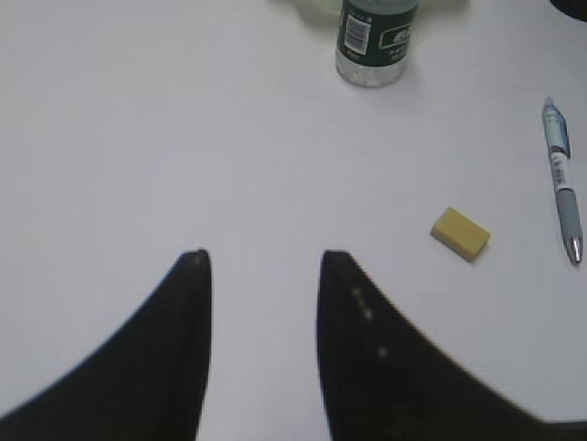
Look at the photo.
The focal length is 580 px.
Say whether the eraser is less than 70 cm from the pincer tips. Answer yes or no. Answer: Yes
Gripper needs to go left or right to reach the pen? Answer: right
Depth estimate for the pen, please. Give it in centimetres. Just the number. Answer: 41.2
